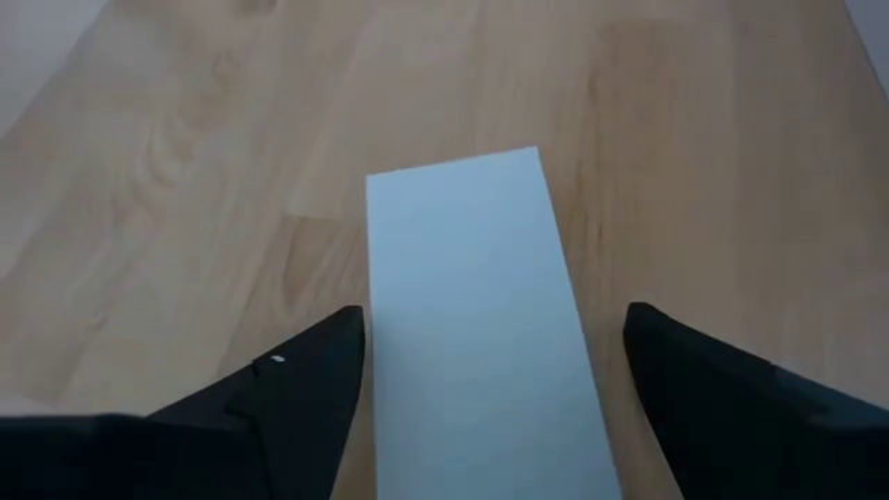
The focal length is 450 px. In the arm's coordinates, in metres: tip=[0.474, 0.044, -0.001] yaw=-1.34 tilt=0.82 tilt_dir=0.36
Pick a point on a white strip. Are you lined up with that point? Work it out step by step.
White strip: at (489, 415)
Going straight down, the gripper lands at: (493, 328)
Offset right in the picture ~ -0.002 m
Offset up in the picture ~ -0.020 m
Picture right, in the arm's axes = (cos(yaw), sin(yaw)) = (cos(-1.34), sin(-1.34)) = (0.229, -0.973)
Picture up, in the arm's axes = (-sin(yaw), cos(yaw)) = (0.973, 0.229)
Move = offset right * picture right + offset up * picture up = -0.002 * (0.229, -0.973) + (-0.020) * (0.973, 0.229) = (-0.020, -0.003) m
Goal = tip + move = (0.474, 0.044) + (-0.020, -0.003) = (0.454, 0.041) m
Distance to move = sqrt((-0.020)**2 + (-0.003)**2) = 0.02022 m
Lined up (within 0.02 m)? 0.02022 >= 0.02, so no
